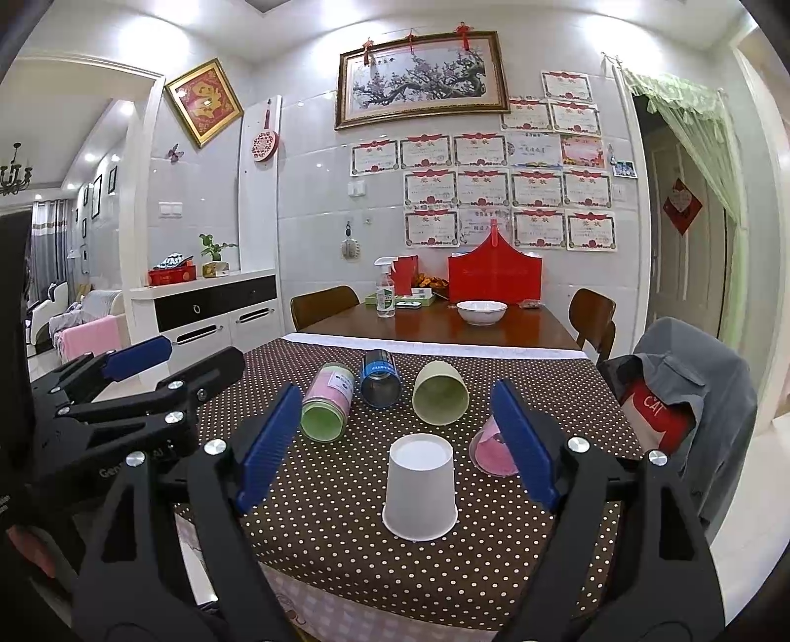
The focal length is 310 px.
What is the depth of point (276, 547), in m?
0.194
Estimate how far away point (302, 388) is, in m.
0.527
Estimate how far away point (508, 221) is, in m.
1.370
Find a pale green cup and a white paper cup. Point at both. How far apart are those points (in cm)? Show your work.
Pale green cup: pixel (440, 397), depth ≈ 44.1 cm
White paper cup: pixel (420, 511), depth ≈ 20.9 cm
Offset in the image plane ≈ 5.5 cm
Depth offset = 44.1 − 20.9 = 23.2 cm
Total distance = √(offset in the image plane² + depth offset²) = √(5.5² + 23.2²) = 23.8 cm
